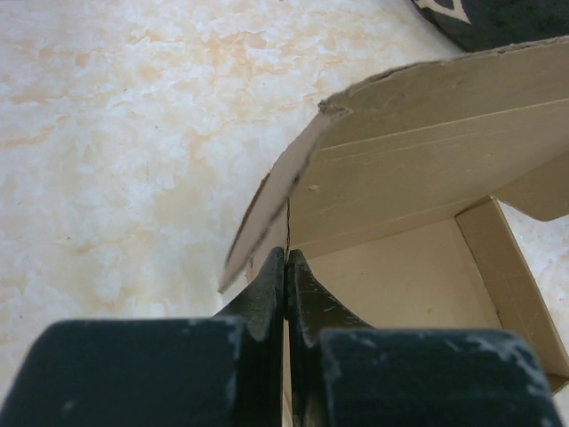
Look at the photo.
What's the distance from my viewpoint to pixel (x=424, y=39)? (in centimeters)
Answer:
The distance between the camera and pixel (x=424, y=39) comes out to 49.1 cm.
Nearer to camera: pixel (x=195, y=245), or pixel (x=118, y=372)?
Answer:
Comparing pixel (x=195, y=245) and pixel (x=118, y=372), the smaller distance from the camera belongs to pixel (x=118, y=372).
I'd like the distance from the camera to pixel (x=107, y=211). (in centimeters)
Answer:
The distance from the camera to pixel (x=107, y=211) is 34.3 cm.
